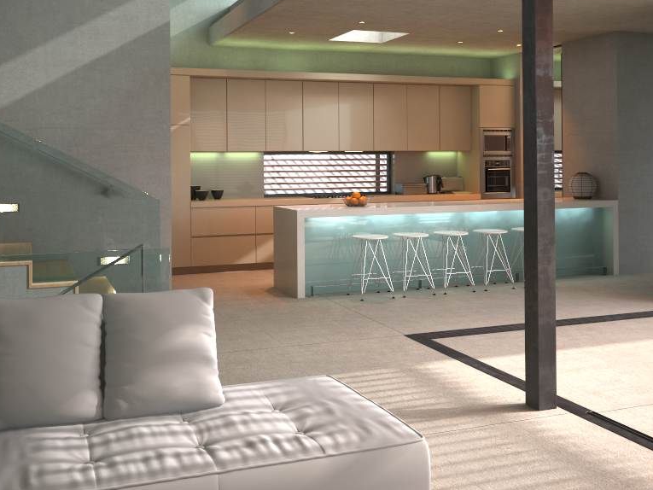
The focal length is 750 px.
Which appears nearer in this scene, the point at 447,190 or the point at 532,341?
the point at 532,341

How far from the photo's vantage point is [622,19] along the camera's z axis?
8225 mm

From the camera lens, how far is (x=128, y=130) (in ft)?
23.0

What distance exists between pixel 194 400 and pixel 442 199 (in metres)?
7.92

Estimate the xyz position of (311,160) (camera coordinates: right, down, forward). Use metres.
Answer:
(-0.21, -1.20, 10.70)

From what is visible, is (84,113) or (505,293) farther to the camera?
(505,293)

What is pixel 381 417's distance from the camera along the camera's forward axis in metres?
3.05

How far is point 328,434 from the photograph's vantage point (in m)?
2.89

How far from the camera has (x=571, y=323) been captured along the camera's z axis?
6661 millimetres

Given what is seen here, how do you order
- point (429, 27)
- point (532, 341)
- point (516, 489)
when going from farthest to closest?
point (429, 27) > point (532, 341) > point (516, 489)

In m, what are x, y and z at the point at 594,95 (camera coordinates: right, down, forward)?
(3.37, -1.88, 9.43)

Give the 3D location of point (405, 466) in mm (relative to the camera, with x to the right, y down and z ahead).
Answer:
(283, 788, 2832)

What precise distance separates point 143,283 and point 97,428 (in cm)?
93

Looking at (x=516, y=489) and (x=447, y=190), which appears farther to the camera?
(x=447, y=190)

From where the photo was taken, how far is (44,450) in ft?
8.90

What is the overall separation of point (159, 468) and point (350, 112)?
814 centimetres

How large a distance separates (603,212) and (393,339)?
4503mm

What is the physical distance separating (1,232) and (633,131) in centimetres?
730

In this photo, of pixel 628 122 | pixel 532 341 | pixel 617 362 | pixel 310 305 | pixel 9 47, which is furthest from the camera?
pixel 628 122

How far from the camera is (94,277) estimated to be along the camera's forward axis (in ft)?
12.1

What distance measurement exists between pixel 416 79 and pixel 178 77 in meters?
3.31

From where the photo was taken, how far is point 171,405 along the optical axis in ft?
10.3

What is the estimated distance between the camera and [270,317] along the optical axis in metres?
6.91
